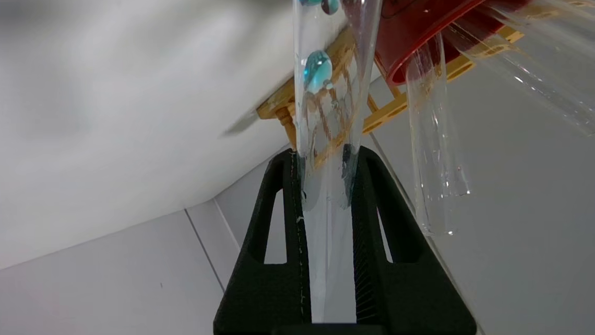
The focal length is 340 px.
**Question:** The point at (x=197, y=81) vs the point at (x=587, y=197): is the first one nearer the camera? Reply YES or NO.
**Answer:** YES

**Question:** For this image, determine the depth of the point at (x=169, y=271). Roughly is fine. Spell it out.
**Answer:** twenty-five inches

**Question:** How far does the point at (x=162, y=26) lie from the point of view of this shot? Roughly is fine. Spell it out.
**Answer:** eight inches

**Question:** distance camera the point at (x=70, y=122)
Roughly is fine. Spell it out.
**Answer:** nine inches

